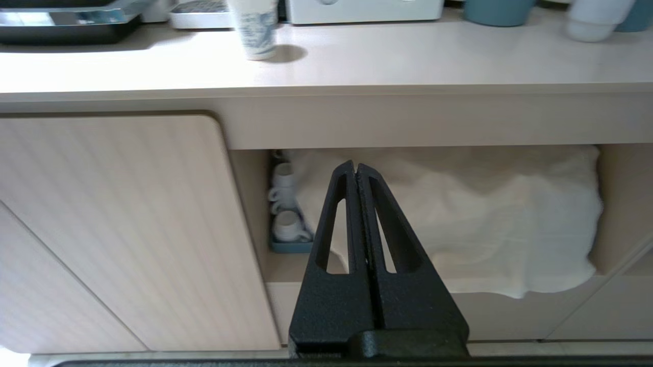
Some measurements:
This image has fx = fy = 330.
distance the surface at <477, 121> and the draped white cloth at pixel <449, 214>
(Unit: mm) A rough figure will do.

317 mm.

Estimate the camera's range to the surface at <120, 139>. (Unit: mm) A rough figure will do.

475 mm.

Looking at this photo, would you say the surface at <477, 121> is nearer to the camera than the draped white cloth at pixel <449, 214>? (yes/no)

Yes.

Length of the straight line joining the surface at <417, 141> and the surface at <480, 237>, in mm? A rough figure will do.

387 mm.

